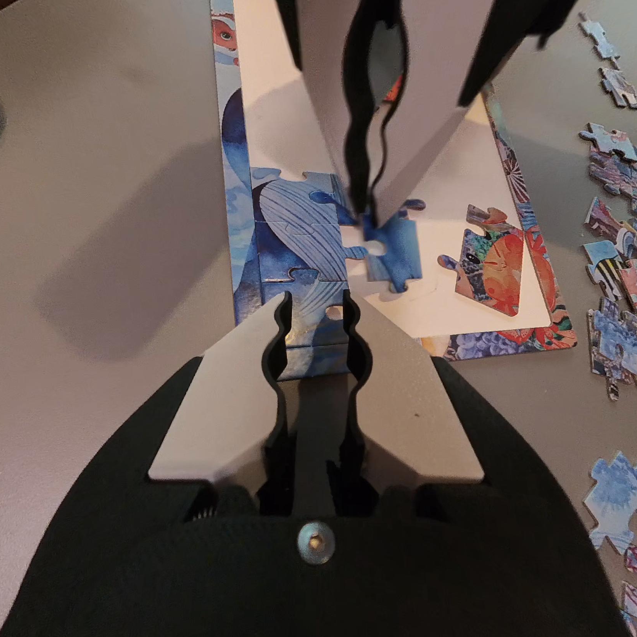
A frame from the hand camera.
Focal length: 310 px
How much deeper does the point at (228,219) sit in the image than the point at (444,58), in inches?
=> 2.7 inches
I'd like the distance from the camera to the tray at (409,317). [inches]
=> 6.9 inches
Tell me the distance from the viewpoint to the point at (29,310). [inches]
=> 4.9 inches
